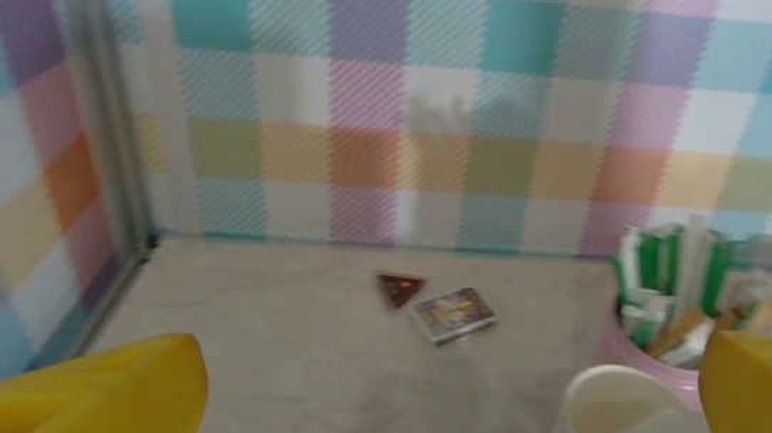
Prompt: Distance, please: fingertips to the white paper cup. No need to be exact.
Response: 36 centimeters

